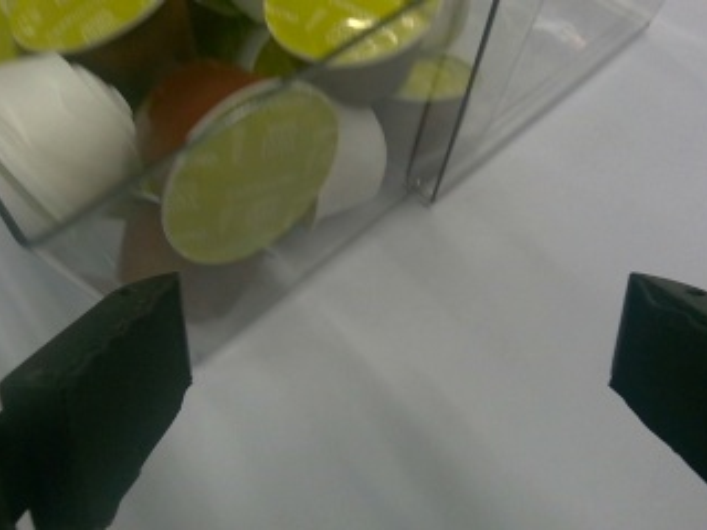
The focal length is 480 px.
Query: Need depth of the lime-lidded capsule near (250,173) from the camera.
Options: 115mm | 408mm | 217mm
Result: 115mm
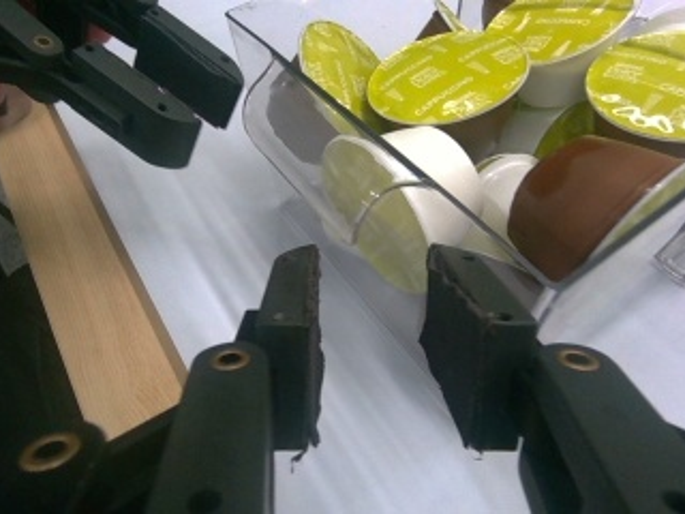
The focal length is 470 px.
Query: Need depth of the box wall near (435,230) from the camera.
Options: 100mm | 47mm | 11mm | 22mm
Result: 100mm
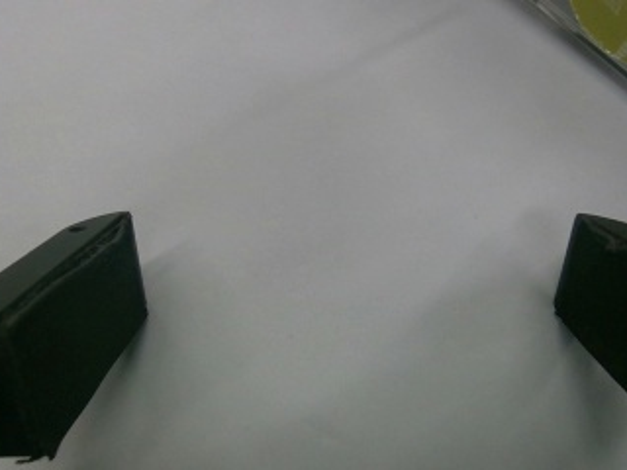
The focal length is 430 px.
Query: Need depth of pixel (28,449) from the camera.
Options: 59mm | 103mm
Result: 59mm
